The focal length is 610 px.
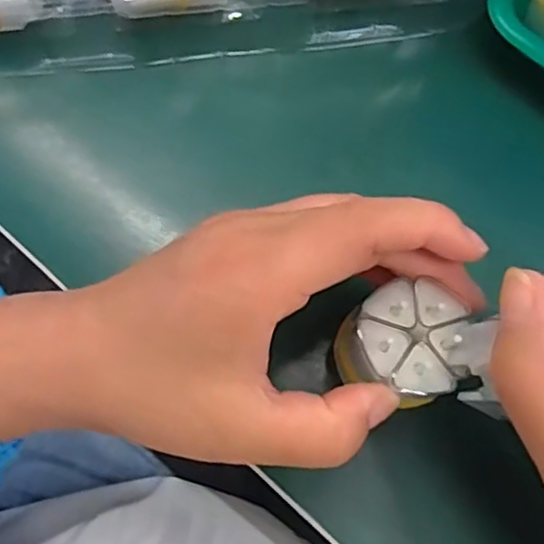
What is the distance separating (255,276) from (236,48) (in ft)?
0.549

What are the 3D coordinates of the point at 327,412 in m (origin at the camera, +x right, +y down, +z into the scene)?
(0.017, 0.042, 0.194)

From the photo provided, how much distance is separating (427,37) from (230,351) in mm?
211

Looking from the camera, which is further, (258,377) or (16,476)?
(16,476)

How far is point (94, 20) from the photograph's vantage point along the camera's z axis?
0.303 meters

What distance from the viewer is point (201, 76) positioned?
0.305m

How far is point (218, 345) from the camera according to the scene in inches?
7.12

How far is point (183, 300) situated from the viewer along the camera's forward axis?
0.186 meters

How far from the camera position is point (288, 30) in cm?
29.9

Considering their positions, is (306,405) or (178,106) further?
(178,106)

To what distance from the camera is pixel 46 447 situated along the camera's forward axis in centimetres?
40.5

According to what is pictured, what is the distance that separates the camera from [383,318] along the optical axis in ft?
0.689

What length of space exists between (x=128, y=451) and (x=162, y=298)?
0.858 ft

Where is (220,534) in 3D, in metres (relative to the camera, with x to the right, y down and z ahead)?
(-0.028, 0.136, 0.332)

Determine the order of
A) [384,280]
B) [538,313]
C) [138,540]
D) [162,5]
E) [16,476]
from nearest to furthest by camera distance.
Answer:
1. [538,313]
2. [384,280]
3. [162,5]
4. [138,540]
5. [16,476]

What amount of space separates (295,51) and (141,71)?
3.15 inches

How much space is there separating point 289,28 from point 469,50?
0.301ft

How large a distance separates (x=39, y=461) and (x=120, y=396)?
24.9 centimetres

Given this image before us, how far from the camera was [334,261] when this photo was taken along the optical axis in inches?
7.20

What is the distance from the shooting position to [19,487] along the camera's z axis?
38.8 centimetres

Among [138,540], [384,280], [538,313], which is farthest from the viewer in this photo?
[138,540]

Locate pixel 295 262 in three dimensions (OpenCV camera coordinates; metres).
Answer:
(0.007, -0.003, 0.178)

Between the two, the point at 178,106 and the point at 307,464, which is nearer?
the point at 307,464
